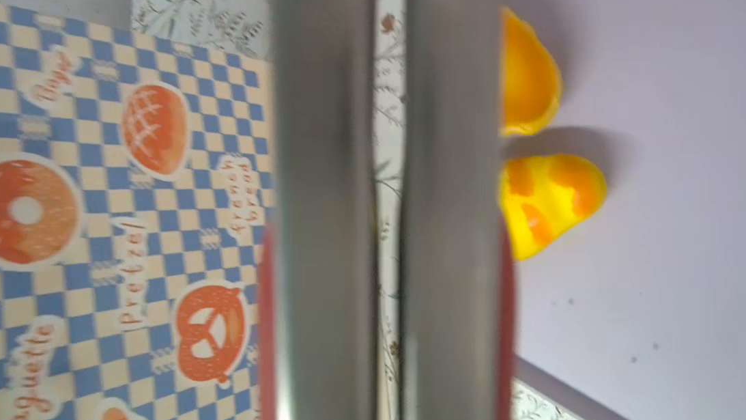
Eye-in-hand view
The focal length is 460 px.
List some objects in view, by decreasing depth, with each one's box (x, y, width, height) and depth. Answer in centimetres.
- yellow orange toy: [502, 8, 60, 128], 27.4 cm
- yellow orange toy: [499, 154, 108, 107], 27.1 cm

